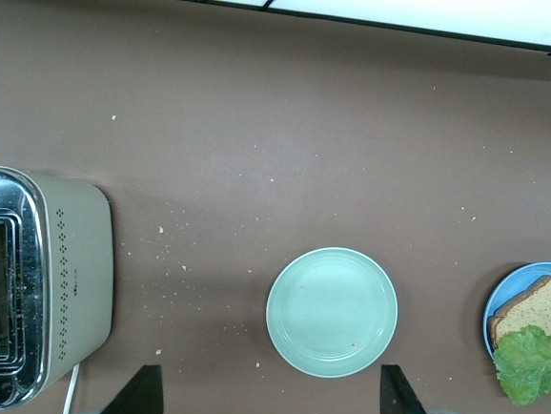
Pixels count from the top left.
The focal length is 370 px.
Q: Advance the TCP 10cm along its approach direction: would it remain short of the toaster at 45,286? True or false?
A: True.
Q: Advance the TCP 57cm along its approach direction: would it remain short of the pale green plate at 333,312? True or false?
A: False.
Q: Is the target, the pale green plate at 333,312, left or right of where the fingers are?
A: right
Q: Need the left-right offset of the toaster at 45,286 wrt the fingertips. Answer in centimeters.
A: 24.4 left
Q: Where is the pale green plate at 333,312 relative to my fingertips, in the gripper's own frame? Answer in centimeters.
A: 6.7 right, 9.5 down and 39.8 forward
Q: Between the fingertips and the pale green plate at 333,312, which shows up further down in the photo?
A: The fingertips.
